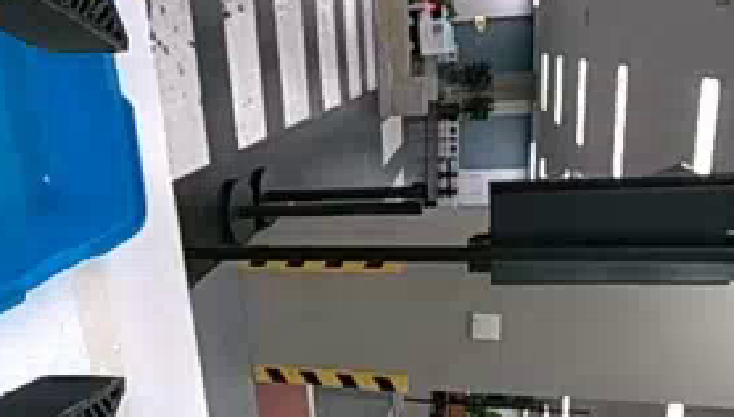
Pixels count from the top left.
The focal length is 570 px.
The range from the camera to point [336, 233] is 2.888 meters.
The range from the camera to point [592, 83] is 7.439 meters.
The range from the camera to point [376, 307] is 2.687 meters.
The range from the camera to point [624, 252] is 1.677 meters.
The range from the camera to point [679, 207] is 1.702 meters.
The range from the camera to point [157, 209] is 0.670 meters.
